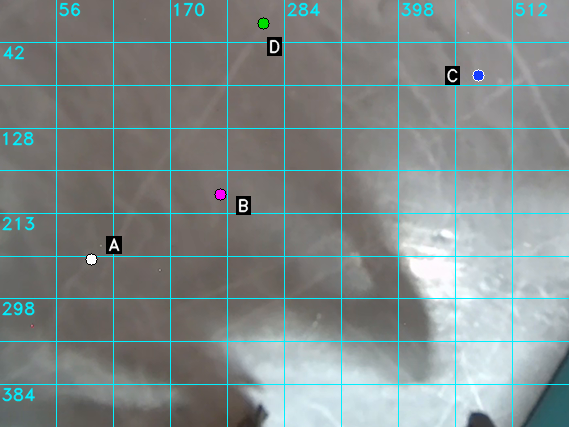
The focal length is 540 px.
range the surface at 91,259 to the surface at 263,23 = 38 millimetres
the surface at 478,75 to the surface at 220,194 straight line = 41 millimetres
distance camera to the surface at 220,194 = 79 millimetres
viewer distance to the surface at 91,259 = 81 millimetres
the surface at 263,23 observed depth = 68 millimetres
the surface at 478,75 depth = 76 millimetres
